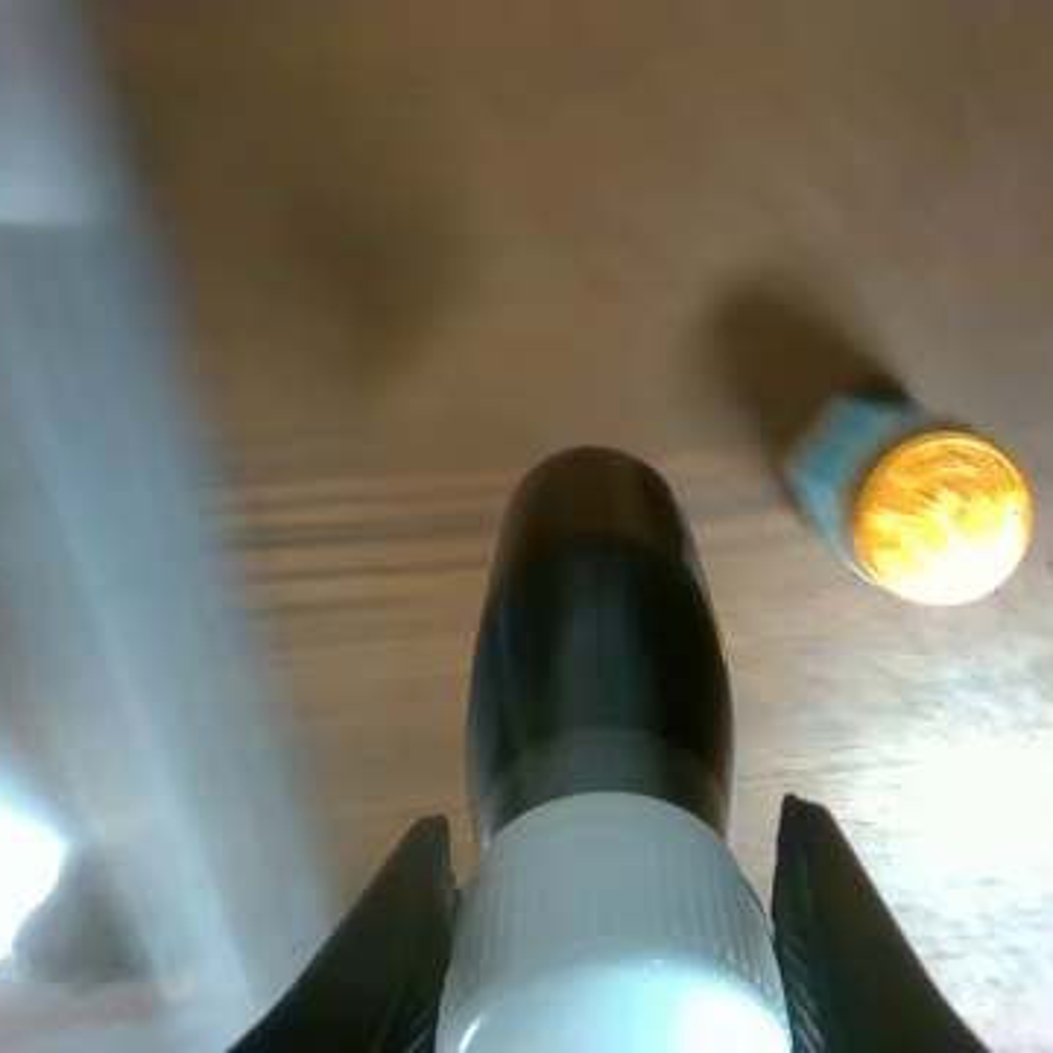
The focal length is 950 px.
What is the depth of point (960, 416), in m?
0.25
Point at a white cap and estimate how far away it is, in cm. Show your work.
Position in the image: (615, 952)
Edge pixels: (457, 922), (767, 922)
Size in pixels = 767 − 457 = 310 px
Real size ≈ 2.4 cm
Depth = focal length × real size / size in pixels = 950 × 2.4 / 310 = 7.4 cm
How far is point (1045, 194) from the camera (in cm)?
23.5
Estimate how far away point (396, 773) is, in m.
0.27
